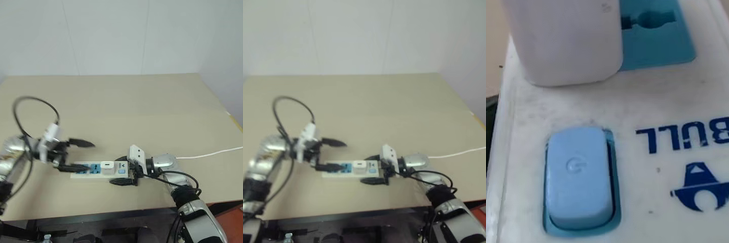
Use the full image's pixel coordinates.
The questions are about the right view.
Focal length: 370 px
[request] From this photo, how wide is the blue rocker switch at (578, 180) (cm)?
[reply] 1.1 centimeters.
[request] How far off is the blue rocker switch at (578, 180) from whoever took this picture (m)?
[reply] 0.064 meters.
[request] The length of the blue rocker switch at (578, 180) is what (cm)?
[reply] 1.8 centimeters.
